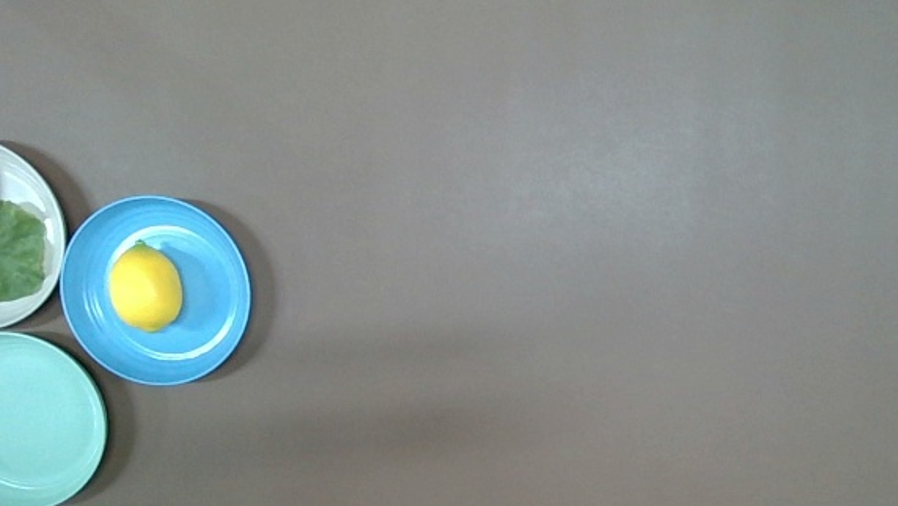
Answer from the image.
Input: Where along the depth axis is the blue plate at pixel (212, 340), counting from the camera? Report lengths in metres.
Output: Depth: 0.654 m.
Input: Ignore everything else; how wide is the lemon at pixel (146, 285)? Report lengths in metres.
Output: 0.078 m wide.
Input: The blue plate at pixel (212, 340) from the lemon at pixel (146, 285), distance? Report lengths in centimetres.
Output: Around 9.0 cm.
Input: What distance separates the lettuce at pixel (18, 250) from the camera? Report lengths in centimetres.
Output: 64.1 cm, roughly.
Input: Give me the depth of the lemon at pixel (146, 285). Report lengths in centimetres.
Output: 59.4 cm from the camera.
